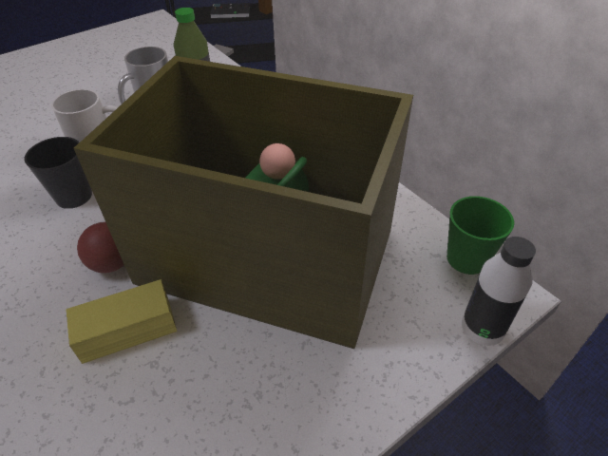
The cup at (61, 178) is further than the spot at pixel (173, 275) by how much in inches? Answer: 4.0 in
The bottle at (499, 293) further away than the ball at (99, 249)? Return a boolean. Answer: false
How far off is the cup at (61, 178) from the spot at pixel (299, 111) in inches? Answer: 14.1 in
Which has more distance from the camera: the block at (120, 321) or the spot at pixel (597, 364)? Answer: the spot at pixel (597, 364)
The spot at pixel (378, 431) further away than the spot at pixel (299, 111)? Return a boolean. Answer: false
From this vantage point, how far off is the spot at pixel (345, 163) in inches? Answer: 24.7 in
